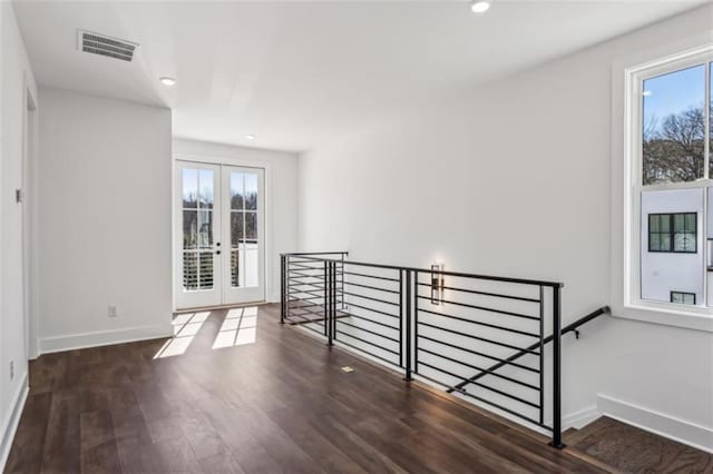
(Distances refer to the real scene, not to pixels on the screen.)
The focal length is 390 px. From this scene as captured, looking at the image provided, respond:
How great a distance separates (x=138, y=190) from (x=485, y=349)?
4.12 meters

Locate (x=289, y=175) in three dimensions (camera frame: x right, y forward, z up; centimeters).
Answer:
(-122, 712, 112)

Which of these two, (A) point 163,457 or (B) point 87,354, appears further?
(B) point 87,354

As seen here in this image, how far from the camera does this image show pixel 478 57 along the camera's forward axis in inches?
128

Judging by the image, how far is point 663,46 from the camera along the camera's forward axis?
269 cm

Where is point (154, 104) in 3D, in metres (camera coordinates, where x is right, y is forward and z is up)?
(-2.27, 4.40, 1.49)

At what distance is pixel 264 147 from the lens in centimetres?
662

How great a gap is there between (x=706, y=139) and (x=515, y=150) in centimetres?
134

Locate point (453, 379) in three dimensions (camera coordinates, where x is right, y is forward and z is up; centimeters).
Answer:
(110, 441, -161)

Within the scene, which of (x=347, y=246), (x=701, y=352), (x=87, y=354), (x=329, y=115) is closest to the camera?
(x=701, y=352)

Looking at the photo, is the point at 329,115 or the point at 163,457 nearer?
the point at 163,457

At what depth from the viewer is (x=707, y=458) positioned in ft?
7.77

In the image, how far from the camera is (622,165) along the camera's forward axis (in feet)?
9.48

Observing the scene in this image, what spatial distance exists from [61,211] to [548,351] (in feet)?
16.0

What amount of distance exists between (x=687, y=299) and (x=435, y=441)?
201 centimetres

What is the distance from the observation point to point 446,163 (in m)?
4.33

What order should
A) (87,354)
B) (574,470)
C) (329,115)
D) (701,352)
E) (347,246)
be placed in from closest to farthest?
(574,470)
(701,352)
(87,354)
(329,115)
(347,246)

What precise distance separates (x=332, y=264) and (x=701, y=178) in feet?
10.4

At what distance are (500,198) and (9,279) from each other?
12.5 ft

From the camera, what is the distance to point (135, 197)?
4.39 m

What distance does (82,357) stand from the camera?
3809mm

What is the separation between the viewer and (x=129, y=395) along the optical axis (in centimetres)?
294

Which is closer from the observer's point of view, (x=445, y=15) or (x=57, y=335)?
(x=445, y=15)
